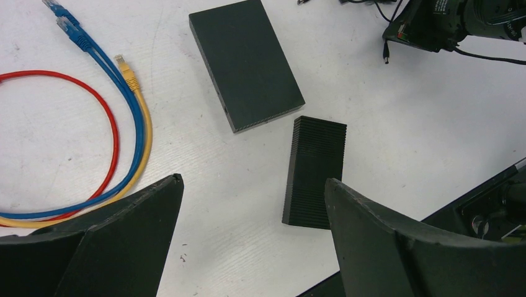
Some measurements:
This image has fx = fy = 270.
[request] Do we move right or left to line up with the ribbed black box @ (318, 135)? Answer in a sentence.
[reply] To center on the ribbed black box @ (318, 135), the arm must translate right.
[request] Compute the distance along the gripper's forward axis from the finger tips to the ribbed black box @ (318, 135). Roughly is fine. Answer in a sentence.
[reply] The along-axis distance from the fingertips to the ribbed black box @ (318, 135) works out to 0.16 m.
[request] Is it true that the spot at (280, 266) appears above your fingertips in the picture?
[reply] No.
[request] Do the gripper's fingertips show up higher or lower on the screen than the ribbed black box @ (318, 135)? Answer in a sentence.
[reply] In the camera image, the gripper's fingertips appear lower than the ribbed black box @ (318, 135).
